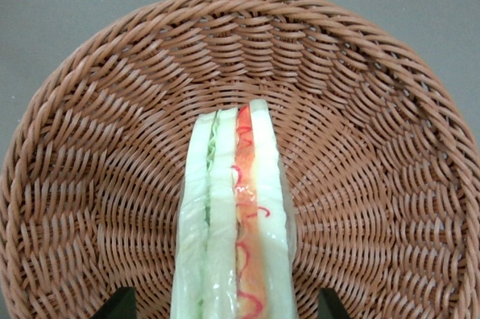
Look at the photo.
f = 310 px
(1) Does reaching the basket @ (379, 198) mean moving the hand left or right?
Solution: My answer: right.
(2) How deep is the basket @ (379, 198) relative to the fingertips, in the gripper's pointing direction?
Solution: Still 6 centimetres.
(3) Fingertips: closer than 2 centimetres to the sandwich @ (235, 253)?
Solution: No
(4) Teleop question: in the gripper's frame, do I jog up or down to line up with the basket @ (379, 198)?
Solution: Shift up.
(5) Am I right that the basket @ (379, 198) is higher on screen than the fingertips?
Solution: Yes.
